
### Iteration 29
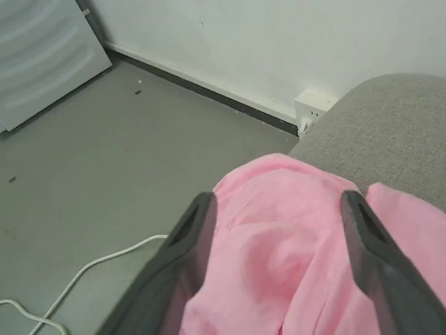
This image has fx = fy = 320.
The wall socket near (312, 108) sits 27.2 inches from the camera.
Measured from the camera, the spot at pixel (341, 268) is 6.5 inches away.

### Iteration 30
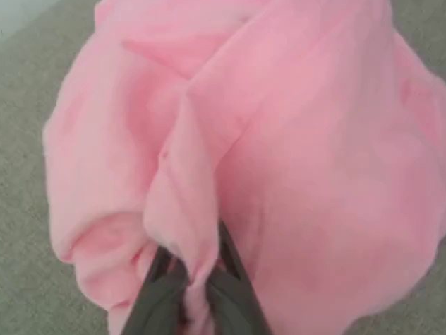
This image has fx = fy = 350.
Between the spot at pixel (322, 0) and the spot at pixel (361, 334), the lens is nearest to the spot at pixel (322, 0).
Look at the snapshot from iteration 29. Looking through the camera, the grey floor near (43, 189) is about 36.1 inches away.

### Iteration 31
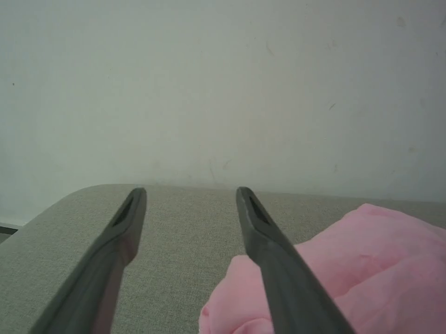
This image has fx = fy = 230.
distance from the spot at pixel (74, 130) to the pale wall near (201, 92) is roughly 13.4 inches
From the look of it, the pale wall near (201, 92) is 17.7 inches from the camera.

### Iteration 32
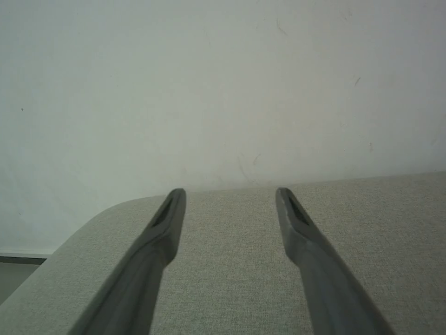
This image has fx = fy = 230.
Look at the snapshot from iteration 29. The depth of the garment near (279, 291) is 7.7 inches.
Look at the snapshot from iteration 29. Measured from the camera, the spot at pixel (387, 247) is 2.9 inches away.
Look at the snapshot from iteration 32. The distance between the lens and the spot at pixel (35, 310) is 10.8 inches.
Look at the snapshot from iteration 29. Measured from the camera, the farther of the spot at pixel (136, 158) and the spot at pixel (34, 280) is the spot at pixel (136, 158).
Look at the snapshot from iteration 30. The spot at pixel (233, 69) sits 4.1 inches from the camera.
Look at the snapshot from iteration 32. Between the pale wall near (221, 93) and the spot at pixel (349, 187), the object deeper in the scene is the pale wall near (221, 93).
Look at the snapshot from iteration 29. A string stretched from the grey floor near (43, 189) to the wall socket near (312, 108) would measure 28.3 inches.
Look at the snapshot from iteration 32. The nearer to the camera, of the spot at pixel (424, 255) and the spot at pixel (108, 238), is the spot at pixel (424, 255).
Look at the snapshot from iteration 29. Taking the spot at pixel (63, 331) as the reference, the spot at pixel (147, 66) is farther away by 23.0 inches.
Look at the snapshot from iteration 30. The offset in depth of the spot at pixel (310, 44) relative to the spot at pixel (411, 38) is -4.4 inches.
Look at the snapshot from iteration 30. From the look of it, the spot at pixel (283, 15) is 4.1 inches from the camera.
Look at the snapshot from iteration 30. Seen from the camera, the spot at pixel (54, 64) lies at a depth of 9.3 inches.
